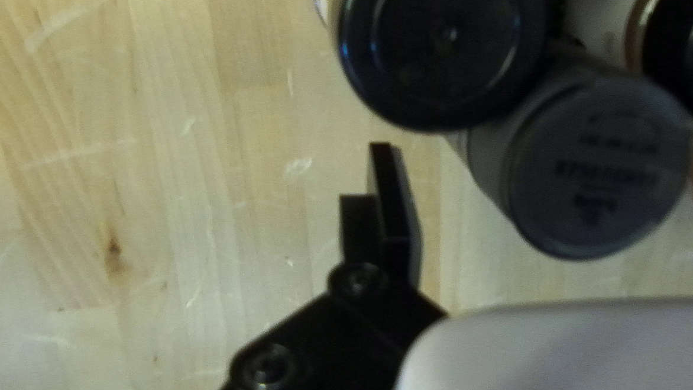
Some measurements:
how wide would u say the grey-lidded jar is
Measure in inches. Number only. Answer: 1.6
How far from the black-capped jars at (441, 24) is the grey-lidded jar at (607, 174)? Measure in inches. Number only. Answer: 2.0
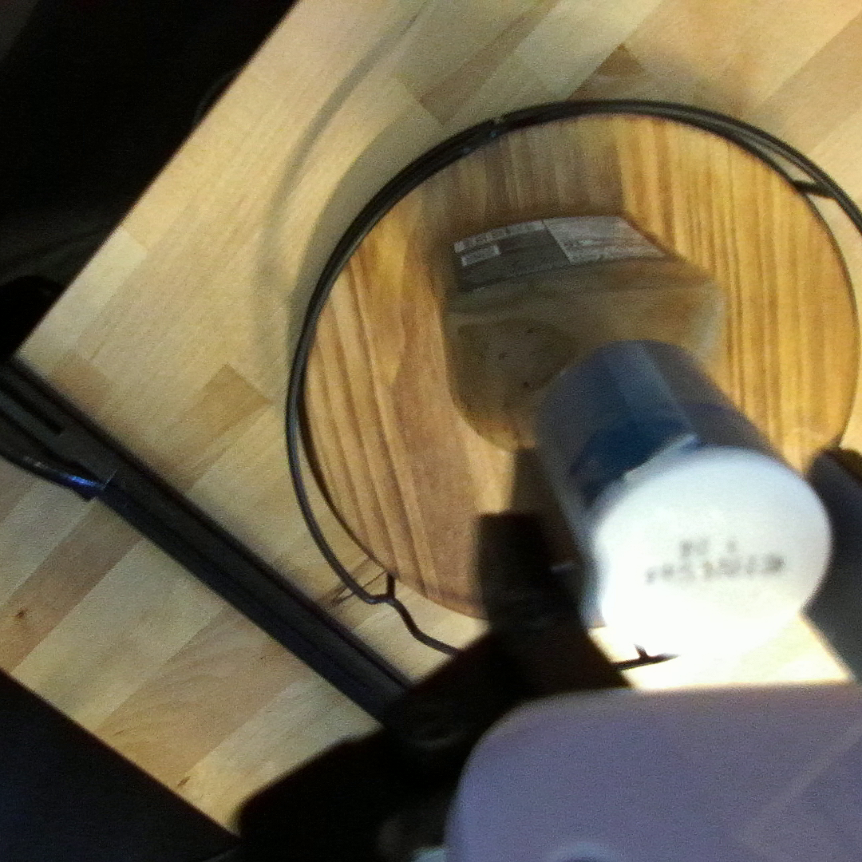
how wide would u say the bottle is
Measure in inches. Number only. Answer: 2.4
